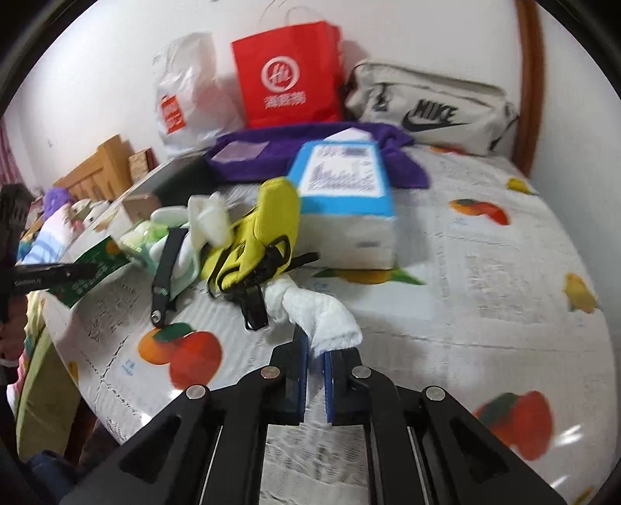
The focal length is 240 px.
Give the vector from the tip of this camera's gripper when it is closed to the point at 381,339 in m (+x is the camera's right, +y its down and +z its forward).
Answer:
(0.042, 0.013, 0.018)

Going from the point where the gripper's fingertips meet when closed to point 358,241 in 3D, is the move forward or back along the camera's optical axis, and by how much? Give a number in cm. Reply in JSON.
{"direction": "forward", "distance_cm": 4.2}

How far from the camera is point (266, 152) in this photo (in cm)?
40.9

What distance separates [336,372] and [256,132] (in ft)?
1.667

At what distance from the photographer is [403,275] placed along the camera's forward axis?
18.3 centimetres

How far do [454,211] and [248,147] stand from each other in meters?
0.392

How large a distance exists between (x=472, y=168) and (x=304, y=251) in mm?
358

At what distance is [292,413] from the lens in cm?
6.5

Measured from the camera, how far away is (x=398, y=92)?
0.356 m

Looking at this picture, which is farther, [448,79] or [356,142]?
[448,79]

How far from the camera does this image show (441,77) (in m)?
0.315

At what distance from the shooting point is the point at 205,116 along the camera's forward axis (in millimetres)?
439

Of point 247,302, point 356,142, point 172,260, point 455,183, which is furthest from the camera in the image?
point 455,183

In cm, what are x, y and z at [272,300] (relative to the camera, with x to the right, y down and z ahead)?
(-2.4, 2.0, 13.0)

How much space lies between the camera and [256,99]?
0.449 metres

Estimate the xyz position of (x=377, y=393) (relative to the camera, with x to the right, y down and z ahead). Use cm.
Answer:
(2.0, 4.1, 6.6)

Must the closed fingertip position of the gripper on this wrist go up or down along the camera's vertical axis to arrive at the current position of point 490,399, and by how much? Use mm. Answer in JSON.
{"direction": "down", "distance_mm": 49}

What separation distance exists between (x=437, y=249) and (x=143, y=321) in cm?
27.9

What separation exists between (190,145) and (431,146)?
0.568 meters

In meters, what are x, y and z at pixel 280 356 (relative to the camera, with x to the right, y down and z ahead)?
(-0.014, 0.037, 0.090)

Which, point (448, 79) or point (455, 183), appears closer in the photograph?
point (455, 183)

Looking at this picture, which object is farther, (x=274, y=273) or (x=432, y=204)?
(x=432, y=204)

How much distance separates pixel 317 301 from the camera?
0.365ft

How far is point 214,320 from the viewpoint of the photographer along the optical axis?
0.170m

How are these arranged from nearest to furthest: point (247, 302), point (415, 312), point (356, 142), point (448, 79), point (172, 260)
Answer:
point (247, 302) → point (415, 312) → point (172, 260) → point (356, 142) → point (448, 79)

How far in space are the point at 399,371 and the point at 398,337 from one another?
24 mm

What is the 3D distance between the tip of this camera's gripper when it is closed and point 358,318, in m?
0.042
